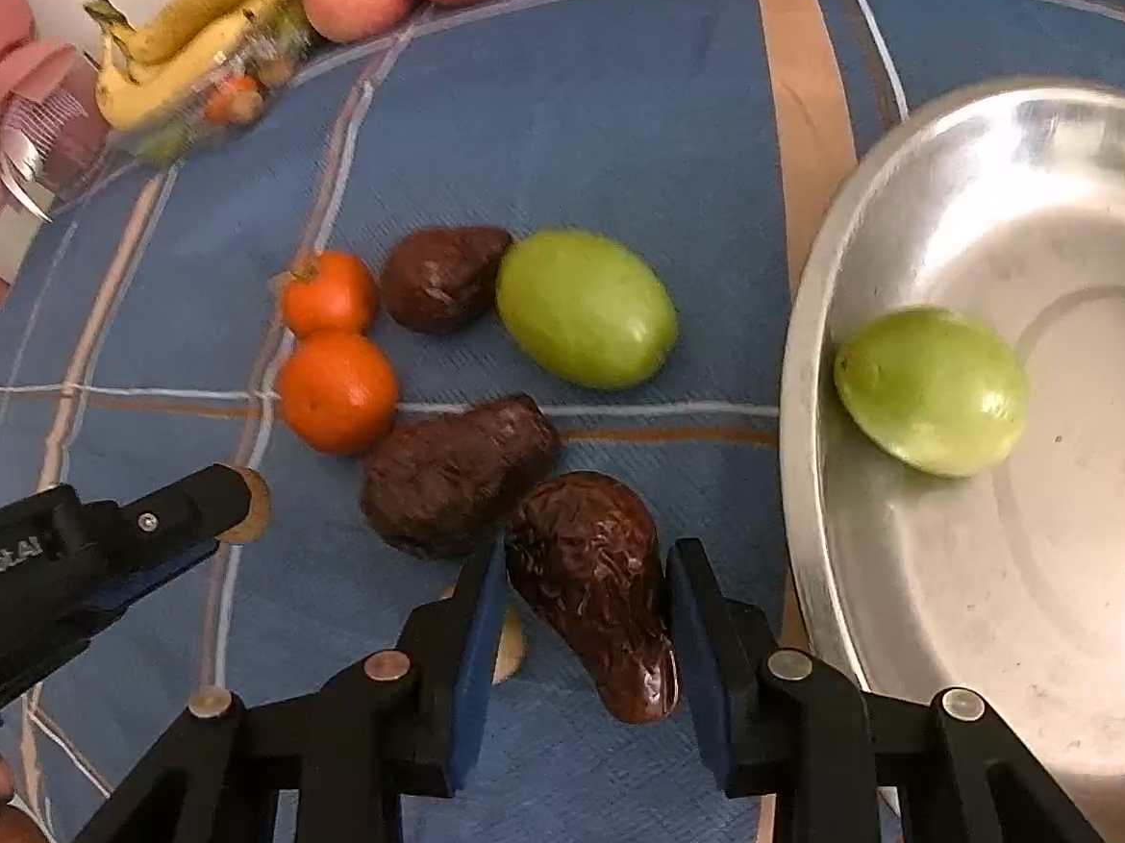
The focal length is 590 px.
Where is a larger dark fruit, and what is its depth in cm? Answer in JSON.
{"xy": [458, 476], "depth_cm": 14.6}
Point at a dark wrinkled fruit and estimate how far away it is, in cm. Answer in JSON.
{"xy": [439, 278], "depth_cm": 17.2}
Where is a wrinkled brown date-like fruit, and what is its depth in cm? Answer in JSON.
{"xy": [598, 590], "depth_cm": 11.1}
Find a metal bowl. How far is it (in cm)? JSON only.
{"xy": [1063, 205], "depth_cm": 13.4}
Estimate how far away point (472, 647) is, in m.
0.085
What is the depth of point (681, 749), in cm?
12.7
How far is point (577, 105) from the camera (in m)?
0.208
